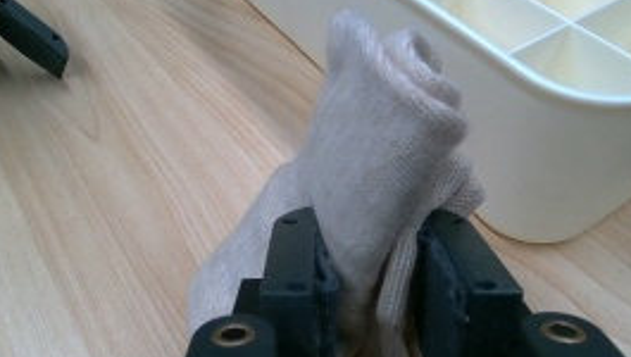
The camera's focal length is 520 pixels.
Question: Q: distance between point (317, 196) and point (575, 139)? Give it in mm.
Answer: 85

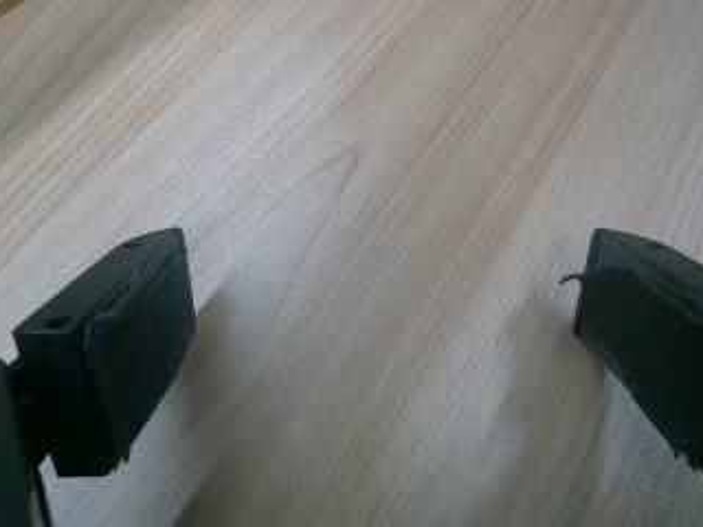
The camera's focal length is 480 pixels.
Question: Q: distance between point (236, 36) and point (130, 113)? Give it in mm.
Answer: 38

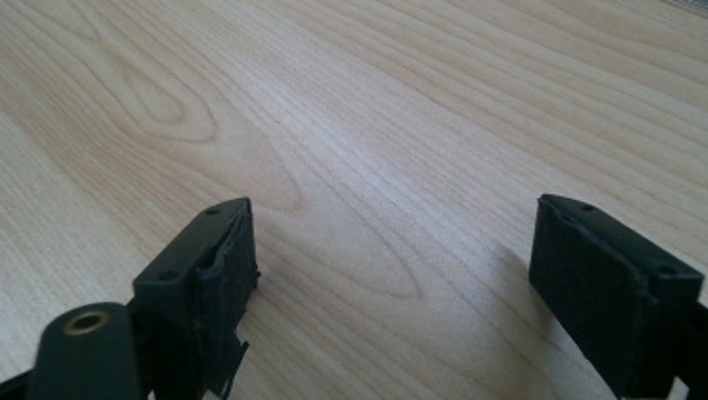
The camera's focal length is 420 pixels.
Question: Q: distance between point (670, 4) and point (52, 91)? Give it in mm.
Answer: 226

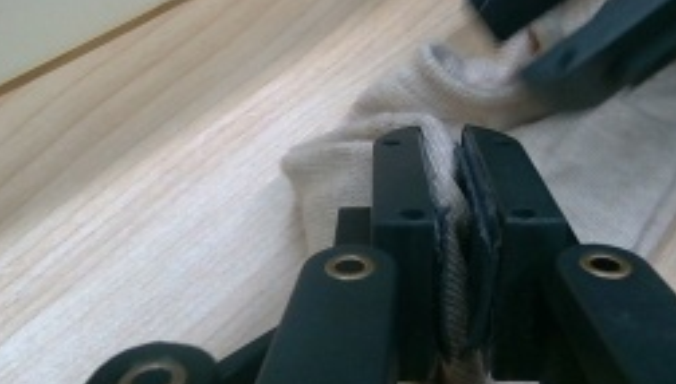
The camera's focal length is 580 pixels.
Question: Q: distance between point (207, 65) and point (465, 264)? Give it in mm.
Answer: 127

